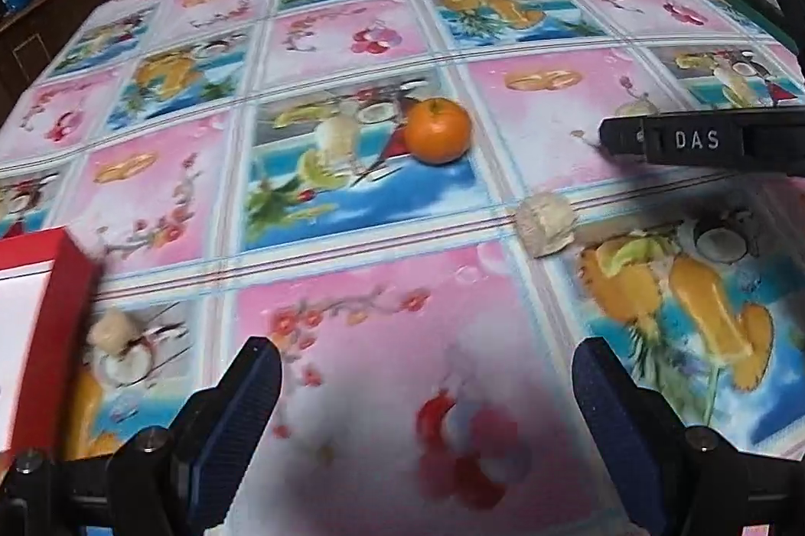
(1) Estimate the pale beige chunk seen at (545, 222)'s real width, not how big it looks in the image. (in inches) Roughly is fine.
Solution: 1 inch
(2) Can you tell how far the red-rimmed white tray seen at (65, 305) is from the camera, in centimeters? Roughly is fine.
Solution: 17 centimeters
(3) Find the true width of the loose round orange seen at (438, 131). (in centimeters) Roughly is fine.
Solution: 3 centimeters
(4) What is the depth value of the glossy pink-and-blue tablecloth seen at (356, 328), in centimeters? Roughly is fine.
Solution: 19 centimeters
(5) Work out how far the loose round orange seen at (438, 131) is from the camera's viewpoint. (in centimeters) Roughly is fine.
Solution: 23 centimeters
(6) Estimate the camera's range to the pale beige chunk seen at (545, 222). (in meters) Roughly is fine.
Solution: 0.19 meters
